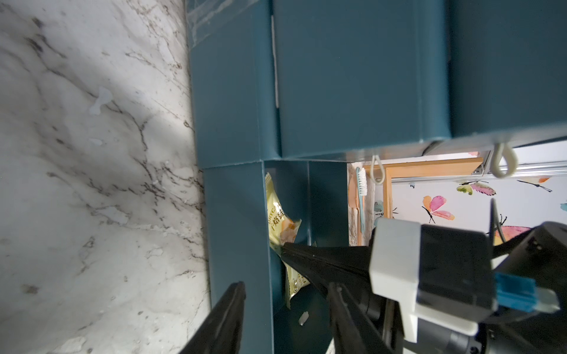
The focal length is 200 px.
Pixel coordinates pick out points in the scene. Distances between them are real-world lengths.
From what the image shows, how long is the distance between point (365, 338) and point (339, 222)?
0.639 ft

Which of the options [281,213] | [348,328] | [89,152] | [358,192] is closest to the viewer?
[348,328]

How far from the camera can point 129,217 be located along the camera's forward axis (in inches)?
4.53

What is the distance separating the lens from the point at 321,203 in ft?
0.852

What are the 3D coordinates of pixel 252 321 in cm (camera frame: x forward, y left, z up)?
(13.2, 2.2, -8.7)

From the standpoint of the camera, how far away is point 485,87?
0.062 m

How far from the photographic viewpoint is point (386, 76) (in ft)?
0.240

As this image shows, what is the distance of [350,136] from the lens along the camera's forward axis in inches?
3.29

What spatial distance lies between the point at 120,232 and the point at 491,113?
6.77 inches

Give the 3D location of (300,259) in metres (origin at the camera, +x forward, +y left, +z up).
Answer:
(0.161, -0.012, -0.060)

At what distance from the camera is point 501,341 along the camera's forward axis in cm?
12.2

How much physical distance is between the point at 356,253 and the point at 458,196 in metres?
0.855

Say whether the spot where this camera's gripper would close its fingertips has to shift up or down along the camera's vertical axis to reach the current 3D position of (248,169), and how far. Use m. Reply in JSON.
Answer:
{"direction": "up", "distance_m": 0.057}

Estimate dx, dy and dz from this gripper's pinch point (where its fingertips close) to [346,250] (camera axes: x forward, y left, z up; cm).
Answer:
(6.4, -4.8, -0.2)

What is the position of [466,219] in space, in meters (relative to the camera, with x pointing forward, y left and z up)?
(0.718, -0.653, -0.129)

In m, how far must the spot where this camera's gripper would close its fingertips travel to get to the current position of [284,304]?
0.150

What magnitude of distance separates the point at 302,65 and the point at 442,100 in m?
0.057

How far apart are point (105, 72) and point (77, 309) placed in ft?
0.377

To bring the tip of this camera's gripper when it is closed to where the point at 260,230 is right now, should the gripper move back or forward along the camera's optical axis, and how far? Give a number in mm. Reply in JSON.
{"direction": "forward", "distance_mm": 25}

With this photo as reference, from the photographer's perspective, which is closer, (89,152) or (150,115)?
(89,152)

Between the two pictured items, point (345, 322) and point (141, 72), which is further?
point (141, 72)

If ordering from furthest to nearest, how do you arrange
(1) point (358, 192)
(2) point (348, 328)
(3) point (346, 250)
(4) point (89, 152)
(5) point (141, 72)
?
(1) point (358, 192)
(3) point (346, 250)
(5) point (141, 72)
(4) point (89, 152)
(2) point (348, 328)

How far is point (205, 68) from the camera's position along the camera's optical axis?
5.13 inches

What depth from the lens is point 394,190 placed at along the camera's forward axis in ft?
2.920

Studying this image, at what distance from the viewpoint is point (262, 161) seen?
0.372ft

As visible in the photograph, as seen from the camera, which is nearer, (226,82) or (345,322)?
(345,322)

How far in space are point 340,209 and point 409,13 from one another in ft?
0.666
